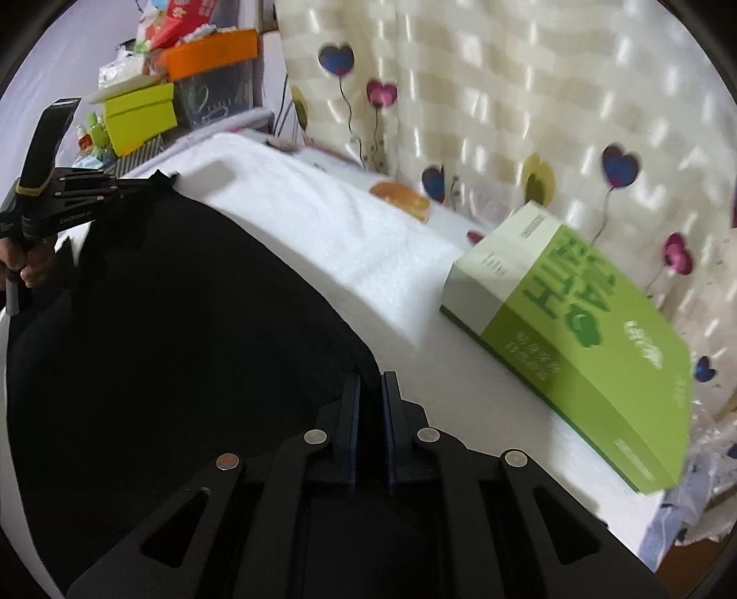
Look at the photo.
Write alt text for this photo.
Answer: A gripper holds dark cloth over a white surface while a hand-held device grasps it at the far left.
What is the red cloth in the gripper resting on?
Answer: The cloth is black, not red, and it lies over a white surface.
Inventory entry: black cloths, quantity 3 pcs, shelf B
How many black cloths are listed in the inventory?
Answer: 3 pcs
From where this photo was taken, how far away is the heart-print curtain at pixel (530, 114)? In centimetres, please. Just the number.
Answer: 20.7
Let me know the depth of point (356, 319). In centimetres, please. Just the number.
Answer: 18.5
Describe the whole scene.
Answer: A black cloth is stretched over a white surface, held by a gripper in front and by another hand-held gripper at the left. A green and white box sits on the right, beside a pale curtain printed with hearts. Storage boxes and other items are piled in the upper left.
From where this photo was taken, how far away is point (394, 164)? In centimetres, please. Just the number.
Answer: 32.5
